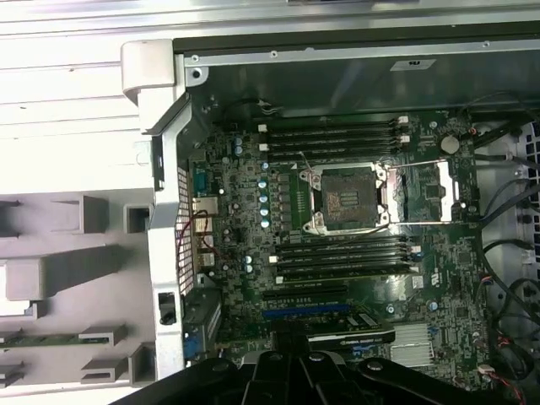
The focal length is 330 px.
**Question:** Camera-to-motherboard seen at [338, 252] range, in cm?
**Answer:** The distance between the lens and the motherboard seen at [338, 252] is 35.6 cm.

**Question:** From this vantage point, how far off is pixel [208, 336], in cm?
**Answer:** Pixel [208, 336] sits 26.4 cm from the camera.

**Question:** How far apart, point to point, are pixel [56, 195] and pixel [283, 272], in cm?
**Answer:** The estimated distance from pixel [283, 272] to pixel [56, 195] is 26.2 cm.

